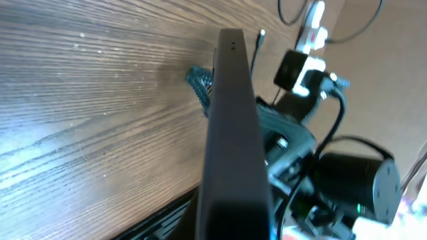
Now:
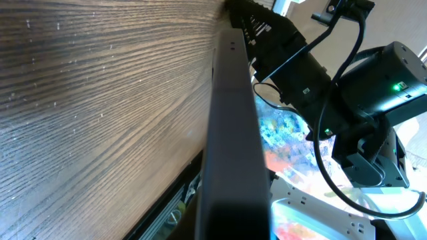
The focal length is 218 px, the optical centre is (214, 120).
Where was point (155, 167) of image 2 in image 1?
[185, 154]
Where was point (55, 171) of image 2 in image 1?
[125, 109]
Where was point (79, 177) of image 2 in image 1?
[135, 124]
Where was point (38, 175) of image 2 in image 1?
[117, 107]
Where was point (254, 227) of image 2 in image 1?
on the gripper
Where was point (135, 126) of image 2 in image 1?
[174, 105]
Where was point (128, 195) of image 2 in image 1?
[161, 167]
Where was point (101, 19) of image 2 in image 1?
[166, 27]
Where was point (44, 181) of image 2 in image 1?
[119, 113]
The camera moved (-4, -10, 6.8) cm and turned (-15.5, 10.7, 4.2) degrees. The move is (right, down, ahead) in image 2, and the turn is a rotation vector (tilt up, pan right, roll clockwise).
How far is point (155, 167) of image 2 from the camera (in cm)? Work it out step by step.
Match in image 1: (185, 154)
Lens distortion: small
With the camera's turn undone = (185, 154) rotated by (15.5, -10.7, -4.2) degrees = (143, 98)
Parallax in y = 98 - 167 = -69 px
Pixels from centre = 98 - 120 = -22 px
Depth = (focal length * move down - pixels from centre * move ahead) / parallax = (218 * (-10) - (-22) * 6.8) / (-69) = (-2180 - (-149.6)) / (-69) = -2030.4 / (-69) = 29.4 cm
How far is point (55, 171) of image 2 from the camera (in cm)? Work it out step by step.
Match in image 1: (125, 109)
Lens distortion: small
With the camera's turn undone = (125, 109) rotated by (15.5, -10.7, -4.2) degrees = (63, 52)
Parallax in y = 52 - 171 = -119 px
Pixels from centre = 52 - 120 = -68 px
Depth = (focal length * move down - pixels from centre * move ahead) / parallax = (218 * (-10) - (-68) * 6.8) / (-119) = (-2180 - (-462.4)) / (-119) = -1717.6 / (-119) = 14.4 cm
